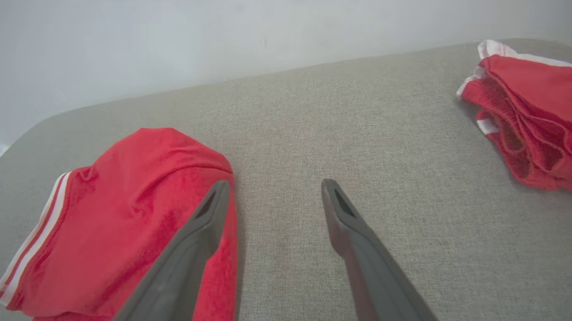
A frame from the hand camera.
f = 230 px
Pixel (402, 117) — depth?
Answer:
10.1 inches
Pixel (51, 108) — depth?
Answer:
25.9 inches
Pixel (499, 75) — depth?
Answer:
7.9 inches
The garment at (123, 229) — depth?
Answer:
7.1 inches
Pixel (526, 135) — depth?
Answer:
6.8 inches
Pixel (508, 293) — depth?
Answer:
5.6 inches
